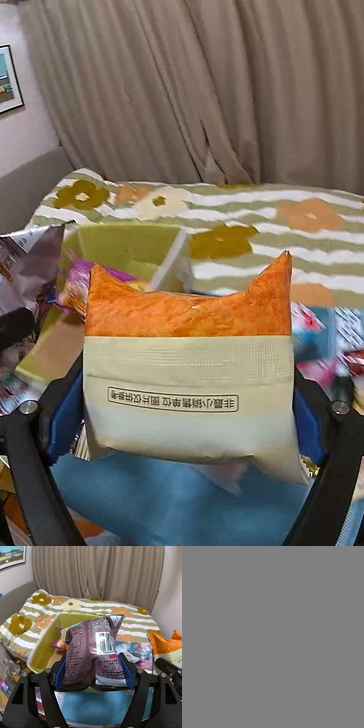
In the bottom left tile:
The estimated depth of the purple snack at x=59, y=645 from the camera is 13.5 inches.
The estimated depth of the yellow-green cardboard box at x=45, y=646 from the camera is 12.3 inches.
The estimated depth of the barcode at x=105, y=642 from the camera is 3.7 inches.
The estimated depth of the blue cloth-covered table at x=94, y=704 from the camera is 9.6 inches.
The estimated depth of the point at x=81, y=696 from the camera is 10.4 inches.
